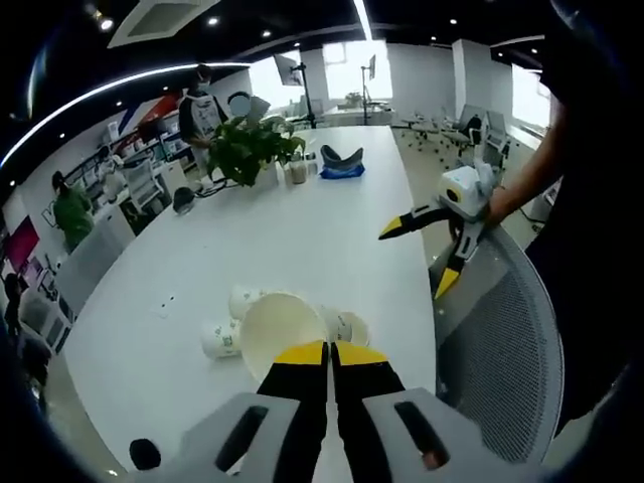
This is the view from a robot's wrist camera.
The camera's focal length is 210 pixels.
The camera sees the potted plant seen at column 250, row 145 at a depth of 0.67 metres.
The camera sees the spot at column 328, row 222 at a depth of 0.60 metres.
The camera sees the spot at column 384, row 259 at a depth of 0.46 metres.
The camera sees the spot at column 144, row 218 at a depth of 2.12 metres.
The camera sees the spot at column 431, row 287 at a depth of 0.41 metres.
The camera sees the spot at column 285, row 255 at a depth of 0.52 metres.
